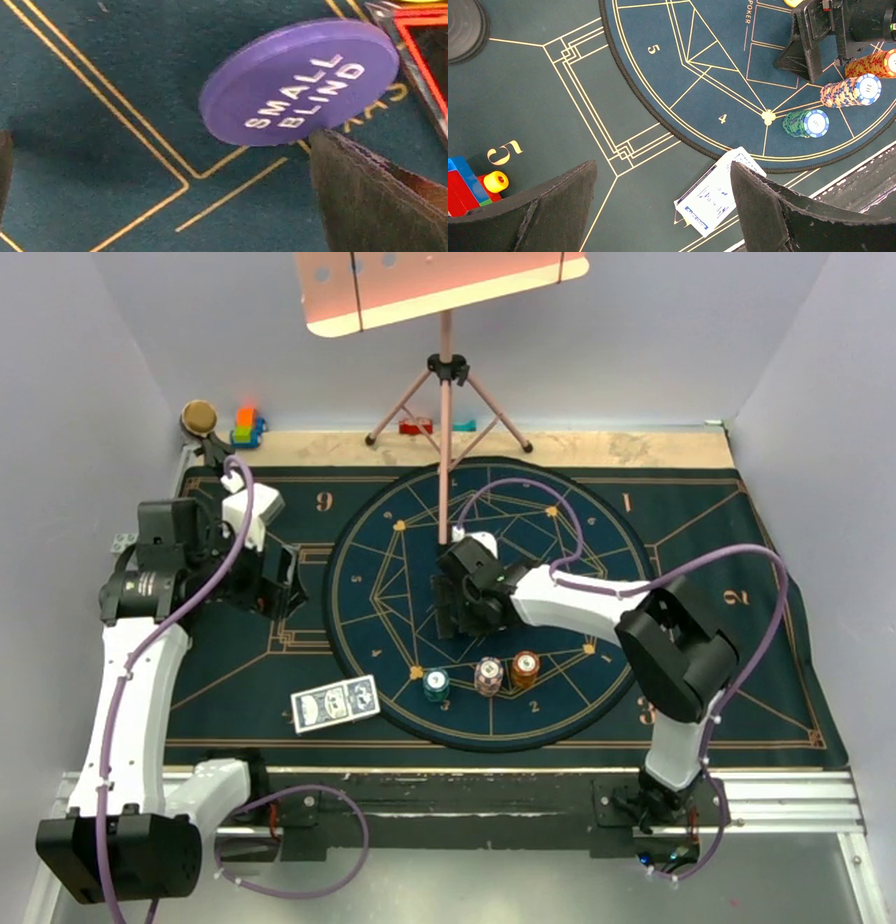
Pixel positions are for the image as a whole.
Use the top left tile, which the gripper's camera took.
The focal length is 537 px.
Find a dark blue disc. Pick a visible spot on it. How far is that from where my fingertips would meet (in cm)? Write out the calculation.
Where the fingertips would meet: pixel (156, 172), depth ≈ 14.8 cm
Dark blue disc: pixel (297, 80), depth ≈ 12.8 cm
Ahead = object depth - fingertip depth = 12.8 - 14.8 = -2.0 cm
Right of the fingertips ≈ 3.4 cm
Down from the fingertips ≈ -2.5 cm
Total distance = √(ahead² + right² + down²) = √((-2.0)² + 3.4² + (-2.5)²) = 4.7 cm
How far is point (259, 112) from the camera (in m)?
0.136
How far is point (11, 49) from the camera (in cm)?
14.6
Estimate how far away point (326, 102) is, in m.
0.134
